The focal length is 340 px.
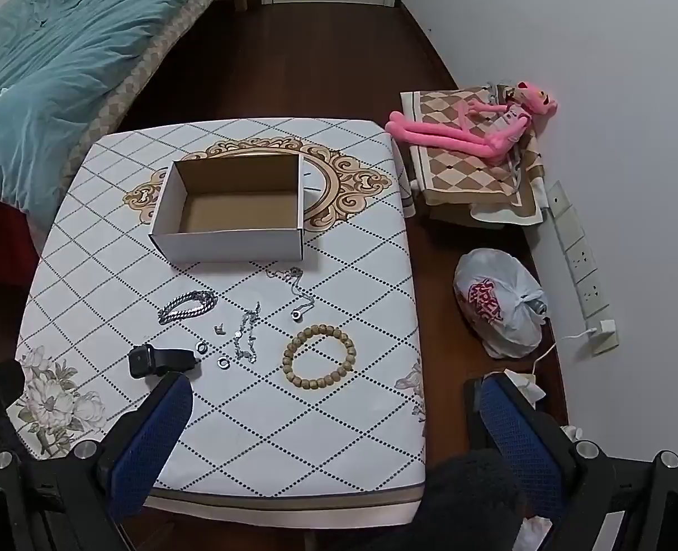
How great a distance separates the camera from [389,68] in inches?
57.41

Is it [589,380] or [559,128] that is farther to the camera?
[559,128]

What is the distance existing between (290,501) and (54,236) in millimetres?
528

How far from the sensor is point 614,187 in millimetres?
545

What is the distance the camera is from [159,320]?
1.242 feet

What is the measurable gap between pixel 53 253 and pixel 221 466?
0.416m

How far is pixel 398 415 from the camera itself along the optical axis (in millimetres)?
353

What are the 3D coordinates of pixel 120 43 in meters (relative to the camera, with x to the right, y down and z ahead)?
(-0.522, -0.559, 0.560)

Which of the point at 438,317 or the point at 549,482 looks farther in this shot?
the point at 438,317

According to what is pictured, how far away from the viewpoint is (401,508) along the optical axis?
30.7 centimetres

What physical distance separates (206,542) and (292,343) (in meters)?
0.648

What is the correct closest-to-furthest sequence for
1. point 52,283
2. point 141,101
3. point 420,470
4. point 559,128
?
1. point 420,470
2. point 52,283
3. point 559,128
4. point 141,101

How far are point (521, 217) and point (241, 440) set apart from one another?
2.655ft

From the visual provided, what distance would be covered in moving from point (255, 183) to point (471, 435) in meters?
0.731

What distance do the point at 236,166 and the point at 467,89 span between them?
88.9cm

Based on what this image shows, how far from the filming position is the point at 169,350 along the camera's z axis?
331 mm

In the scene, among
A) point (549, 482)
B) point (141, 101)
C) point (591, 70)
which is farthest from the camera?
point (141, 101)

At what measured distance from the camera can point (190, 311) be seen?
1.270 ft

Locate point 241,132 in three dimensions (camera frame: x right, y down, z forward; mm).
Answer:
(-165, -242, 534)

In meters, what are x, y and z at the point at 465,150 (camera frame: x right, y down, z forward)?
(0.349, -0.345, 0.860)

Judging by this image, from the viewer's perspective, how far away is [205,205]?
1.502 feet

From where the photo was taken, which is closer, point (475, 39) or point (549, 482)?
point (549, 482)

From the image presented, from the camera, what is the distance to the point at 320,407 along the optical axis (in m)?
0.352
